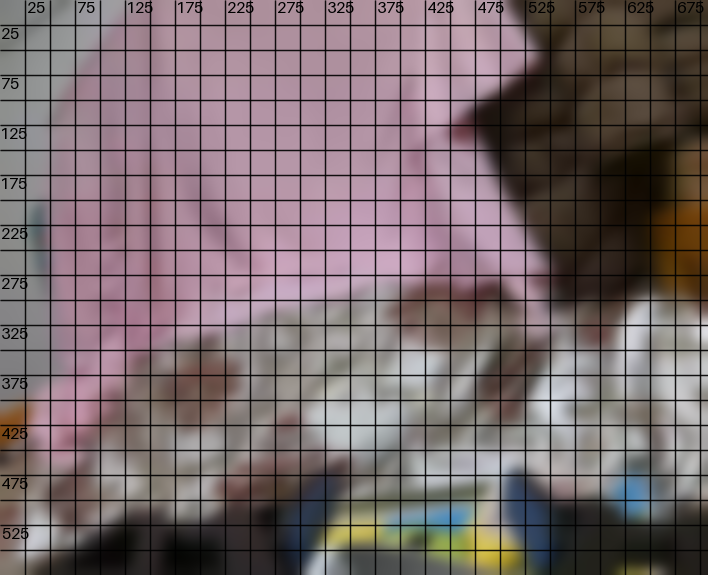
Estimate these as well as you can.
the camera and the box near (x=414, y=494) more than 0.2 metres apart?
yes

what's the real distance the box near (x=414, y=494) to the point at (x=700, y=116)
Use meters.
0.533 metres

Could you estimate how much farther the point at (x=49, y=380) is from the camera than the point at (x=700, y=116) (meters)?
0.778 metres

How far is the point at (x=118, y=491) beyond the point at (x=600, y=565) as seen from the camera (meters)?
0.477 metres

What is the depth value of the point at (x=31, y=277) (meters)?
1.241 metres

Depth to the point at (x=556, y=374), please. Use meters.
0.493 metres

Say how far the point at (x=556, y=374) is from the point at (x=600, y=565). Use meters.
0.469 metres

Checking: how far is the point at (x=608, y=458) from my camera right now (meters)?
0.335 metres

